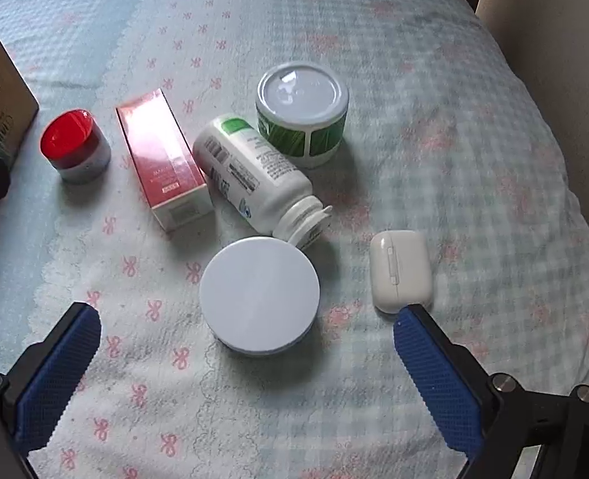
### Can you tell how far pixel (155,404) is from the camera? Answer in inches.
7.6 inches from the camera.

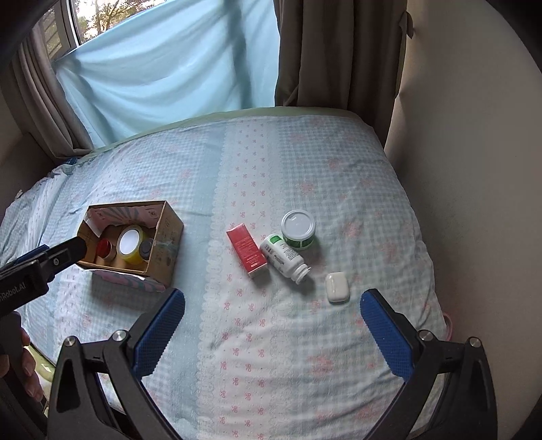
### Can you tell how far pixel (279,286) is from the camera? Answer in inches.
15.7 inches from the camera.

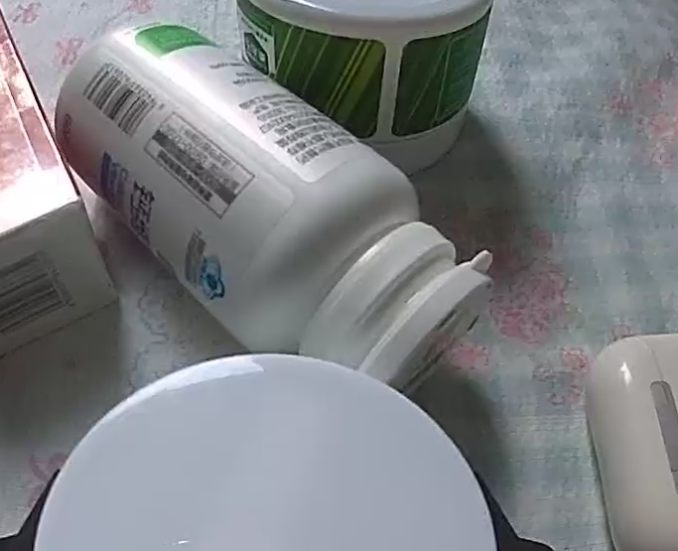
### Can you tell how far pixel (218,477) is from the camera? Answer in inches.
3.2 inches from the camera.

